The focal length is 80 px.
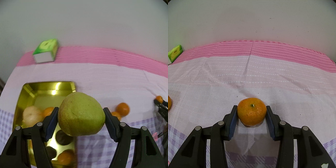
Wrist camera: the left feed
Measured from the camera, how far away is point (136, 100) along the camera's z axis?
0.24 m

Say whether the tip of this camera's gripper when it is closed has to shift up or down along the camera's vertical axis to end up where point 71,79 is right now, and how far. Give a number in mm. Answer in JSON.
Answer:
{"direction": "up", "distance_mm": 56}

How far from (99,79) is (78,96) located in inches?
7.78

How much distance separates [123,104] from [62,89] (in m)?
0.19

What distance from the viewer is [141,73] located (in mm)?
325

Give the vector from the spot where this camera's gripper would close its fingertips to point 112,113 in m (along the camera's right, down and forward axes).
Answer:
(0.083, 0.038, 0.063)

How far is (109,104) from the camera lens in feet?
0.77

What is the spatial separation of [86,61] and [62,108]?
0.28 m

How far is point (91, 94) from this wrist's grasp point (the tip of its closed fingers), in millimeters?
126

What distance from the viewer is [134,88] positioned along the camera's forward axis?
27.3 cm

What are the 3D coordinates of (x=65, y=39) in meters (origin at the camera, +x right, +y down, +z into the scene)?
(-0.096, -0.243, 0.377)

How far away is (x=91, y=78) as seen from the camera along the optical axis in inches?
11.35

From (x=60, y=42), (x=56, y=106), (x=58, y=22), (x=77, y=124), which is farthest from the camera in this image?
(x=60, y=42)

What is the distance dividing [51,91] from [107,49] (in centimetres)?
36.3

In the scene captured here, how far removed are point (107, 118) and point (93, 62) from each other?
28.4cm

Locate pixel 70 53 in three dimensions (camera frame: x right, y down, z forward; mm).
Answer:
(-68, -155, 376)

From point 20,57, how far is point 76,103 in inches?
24.28

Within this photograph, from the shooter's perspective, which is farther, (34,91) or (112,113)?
(34,91)

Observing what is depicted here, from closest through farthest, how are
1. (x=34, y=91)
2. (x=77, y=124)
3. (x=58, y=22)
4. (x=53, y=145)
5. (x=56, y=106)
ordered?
(x=77, y=124) → (x=53, y=145) → (x=56, y=106) → (x=34, y=91) → (x=58, y=22)

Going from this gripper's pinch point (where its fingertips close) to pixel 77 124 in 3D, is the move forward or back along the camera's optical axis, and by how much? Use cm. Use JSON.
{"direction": "back", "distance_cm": 4.9}

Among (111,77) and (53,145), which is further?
(111,77)

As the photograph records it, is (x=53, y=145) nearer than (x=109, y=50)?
Yes

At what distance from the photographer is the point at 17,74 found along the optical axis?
0.957 ft

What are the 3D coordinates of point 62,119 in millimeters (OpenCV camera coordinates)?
(-25, 41, 84)

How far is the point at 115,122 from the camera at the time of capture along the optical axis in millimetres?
77

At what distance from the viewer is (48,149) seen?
0.473 feet

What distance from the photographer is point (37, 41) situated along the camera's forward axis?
1.181 ft
